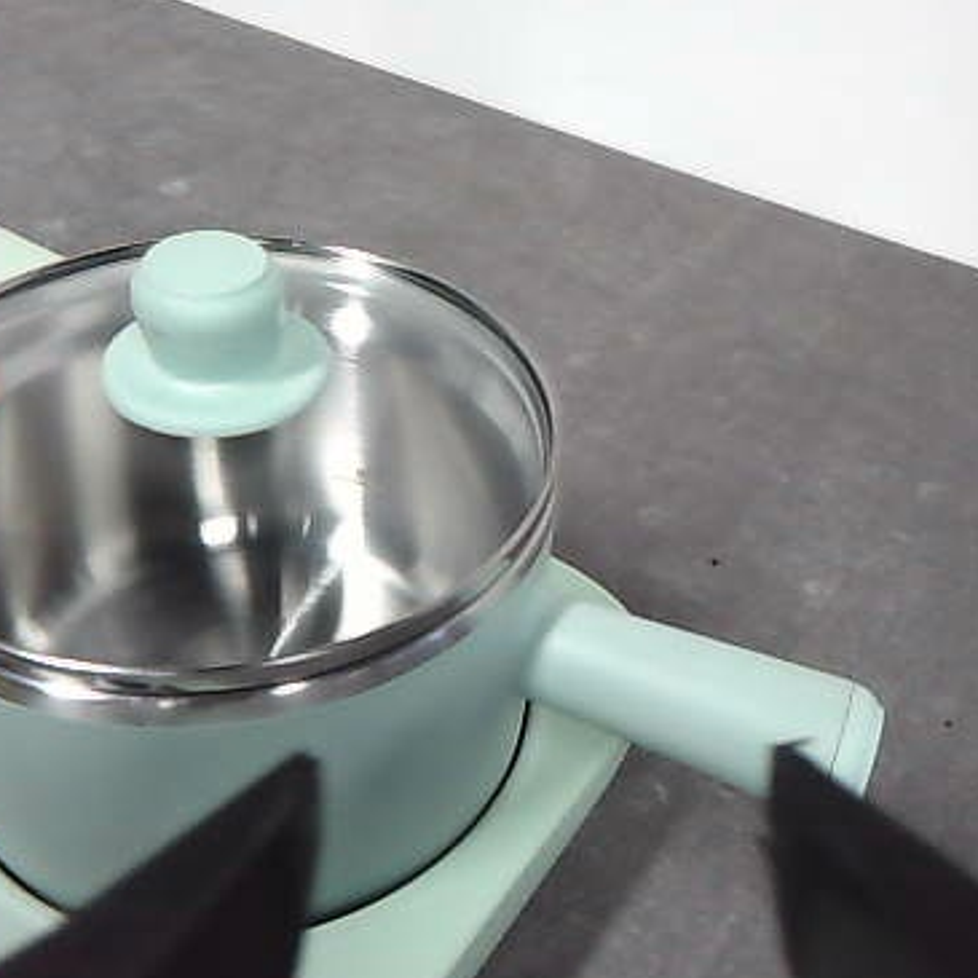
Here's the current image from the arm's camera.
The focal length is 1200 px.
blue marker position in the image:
not in frame
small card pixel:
no small card visible
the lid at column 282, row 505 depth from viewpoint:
260 millimeters
